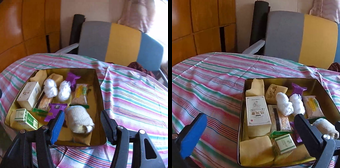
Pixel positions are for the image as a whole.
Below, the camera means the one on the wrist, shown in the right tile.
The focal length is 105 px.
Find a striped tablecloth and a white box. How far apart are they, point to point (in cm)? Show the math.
Striped tablecloth: at (203, 83), depth ≈ 42.2 cm
White box: at (257, 113), depth ≈ 23.2 cm
Offset in the image plane ≈ 23.1 cm
Depth offset = 42.2 - 23.2 = 19.0 cm
Total distance = √(offset in the image plane² + depth offset²) = √(23.1² + 19.0²) = 29.9 cm
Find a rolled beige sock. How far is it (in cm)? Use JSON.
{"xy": [324, 125], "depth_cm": 19.0}
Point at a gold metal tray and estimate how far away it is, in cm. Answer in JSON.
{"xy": [241, 117], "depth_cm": 23.3}
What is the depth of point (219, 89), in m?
0.39
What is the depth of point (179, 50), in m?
0.66
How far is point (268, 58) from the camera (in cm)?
56.8
